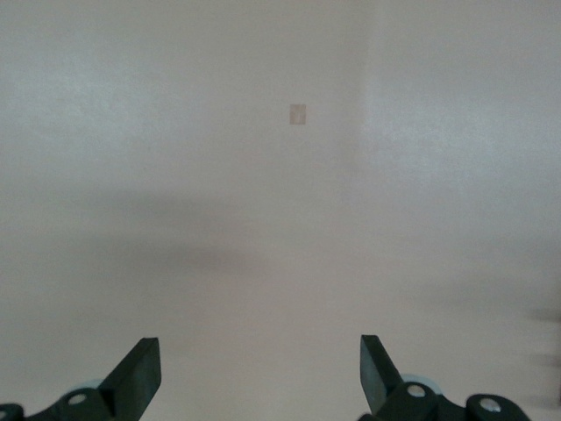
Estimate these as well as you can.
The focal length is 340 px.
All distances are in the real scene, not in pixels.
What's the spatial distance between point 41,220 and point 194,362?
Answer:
13.5 inches
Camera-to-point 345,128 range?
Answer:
20.0 inches
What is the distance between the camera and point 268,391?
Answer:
22.8 inches
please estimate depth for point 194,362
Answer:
22.7 inches
